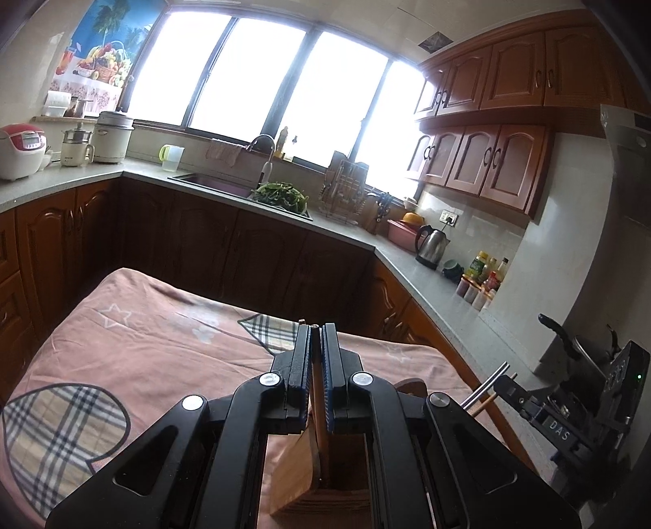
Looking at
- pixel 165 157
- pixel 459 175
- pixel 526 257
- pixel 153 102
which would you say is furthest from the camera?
pixel 153 102

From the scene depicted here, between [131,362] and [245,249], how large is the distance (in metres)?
0.99

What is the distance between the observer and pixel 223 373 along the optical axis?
31.8 centimetres

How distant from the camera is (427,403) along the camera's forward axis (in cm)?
6.6

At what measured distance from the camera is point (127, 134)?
1007 millimetres

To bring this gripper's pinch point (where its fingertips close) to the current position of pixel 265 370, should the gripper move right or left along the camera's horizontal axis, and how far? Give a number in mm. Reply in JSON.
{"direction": "left", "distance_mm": 72}

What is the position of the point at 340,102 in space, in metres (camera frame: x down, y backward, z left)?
(-1.258, -1.623, -0.211)

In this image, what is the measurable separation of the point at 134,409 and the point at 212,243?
3.494ft

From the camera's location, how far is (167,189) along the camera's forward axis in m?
1.04

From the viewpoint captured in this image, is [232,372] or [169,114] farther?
[169,114]

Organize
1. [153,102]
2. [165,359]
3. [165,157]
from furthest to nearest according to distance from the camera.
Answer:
[153,102], [165,157], [165,359]

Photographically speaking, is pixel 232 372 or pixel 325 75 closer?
pixel 232 372

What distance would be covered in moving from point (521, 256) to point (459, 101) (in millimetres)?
909

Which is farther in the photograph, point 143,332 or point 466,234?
point 466,234

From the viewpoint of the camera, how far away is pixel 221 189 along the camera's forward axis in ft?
4.51

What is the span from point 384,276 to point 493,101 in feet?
3.33

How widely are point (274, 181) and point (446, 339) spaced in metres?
1.38

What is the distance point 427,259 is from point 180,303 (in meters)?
1.31

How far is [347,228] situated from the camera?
57.25 inches

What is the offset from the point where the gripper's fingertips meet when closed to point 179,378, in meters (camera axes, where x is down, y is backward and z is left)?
(0.113, -0.145, 0.177)

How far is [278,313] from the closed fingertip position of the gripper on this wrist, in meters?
1.29

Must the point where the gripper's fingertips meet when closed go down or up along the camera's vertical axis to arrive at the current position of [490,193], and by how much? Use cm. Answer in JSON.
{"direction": "up", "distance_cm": 35.6}

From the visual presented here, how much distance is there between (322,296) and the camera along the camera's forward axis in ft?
4.47

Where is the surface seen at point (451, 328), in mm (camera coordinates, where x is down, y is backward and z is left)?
(180, -635, -399)

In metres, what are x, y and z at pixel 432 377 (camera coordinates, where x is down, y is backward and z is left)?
(0.244, -0.474, -0.264)

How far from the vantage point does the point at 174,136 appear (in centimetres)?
139.5

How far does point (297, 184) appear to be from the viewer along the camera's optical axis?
5.333ft
